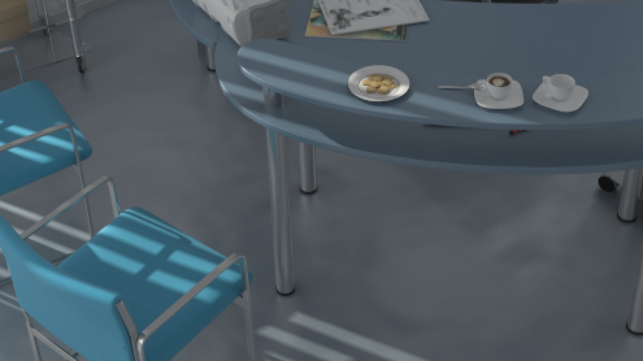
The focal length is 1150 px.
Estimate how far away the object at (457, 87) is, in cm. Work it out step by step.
Endpoints: (438, 88), (483, 84)
Physical size ~ 11.6 cm
Size in the image = sqrt((483 - 438)**2 + (88 - 84)**2) = 45 px
Distance = focal length * physical size / size in the image = 1150 * 11.6 / 45 = 296.4 cm
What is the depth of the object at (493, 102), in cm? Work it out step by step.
Endpoints: (474, 96), (524, 97)
Physical size ~ 12.6 cm
Size in the image = sqrt((524 - 474)**2 + (97 - 96)**2) = 50 px
Distance = focal length * physical size / size in the image = 1150 * 12.6 / 50 = 289.8 cm
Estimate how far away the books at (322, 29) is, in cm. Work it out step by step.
Endpoints: (306, 25), (406, 29)
Physical size ~ 30.6 cm
Size in the image = sqrt((406 - 306)**2 + (29 - 25)**2) = 100 px
Distance = focal length * physical size / size in the image = 1150 * 30.6 / 100 = 351.9 cm
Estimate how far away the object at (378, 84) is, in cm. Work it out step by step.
Endpoints: (347, 84), (409, 84)
Physical size ~ 16.3 cm
Size in the image = 409 - 347 = 62 px
Distance = focal length * physical size / size in the image = 1150 * 16.3 / 62 = 302.3 cm
